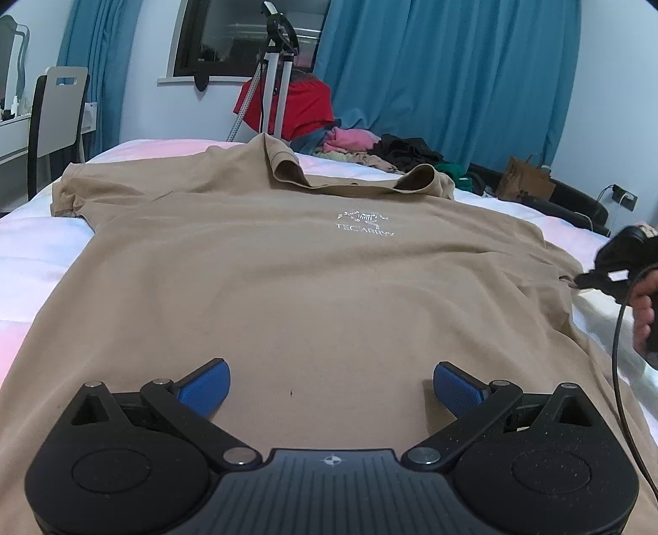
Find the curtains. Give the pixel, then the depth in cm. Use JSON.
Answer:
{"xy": [449, 70], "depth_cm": 136.8}

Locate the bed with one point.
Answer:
[31,248]

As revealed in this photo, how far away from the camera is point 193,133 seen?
1.449m

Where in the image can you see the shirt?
(297, 281)

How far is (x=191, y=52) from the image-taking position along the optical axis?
132.4 cm

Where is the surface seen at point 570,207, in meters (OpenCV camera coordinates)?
(1.330, -0.353, 1.337)

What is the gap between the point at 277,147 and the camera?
1.187ft

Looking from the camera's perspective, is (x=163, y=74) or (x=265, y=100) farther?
(x=163, y=74)

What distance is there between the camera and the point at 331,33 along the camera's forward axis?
1.193 metres

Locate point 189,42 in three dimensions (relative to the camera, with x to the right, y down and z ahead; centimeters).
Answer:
(-77.5, -126.5, 128.8)

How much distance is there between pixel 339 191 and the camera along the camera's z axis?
38.1 cm

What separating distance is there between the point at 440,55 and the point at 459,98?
0.259 meters

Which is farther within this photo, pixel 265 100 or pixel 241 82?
pixel 241 82

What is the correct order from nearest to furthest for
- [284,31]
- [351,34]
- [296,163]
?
[296,163], [284,31], [351,34]

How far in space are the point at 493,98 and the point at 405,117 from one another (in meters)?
0.561

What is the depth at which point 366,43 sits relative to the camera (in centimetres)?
125.3

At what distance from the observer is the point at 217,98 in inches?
54.75

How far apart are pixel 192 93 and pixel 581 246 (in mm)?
1738

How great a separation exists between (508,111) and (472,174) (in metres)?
0.680

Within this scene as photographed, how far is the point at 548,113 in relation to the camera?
1.465 m
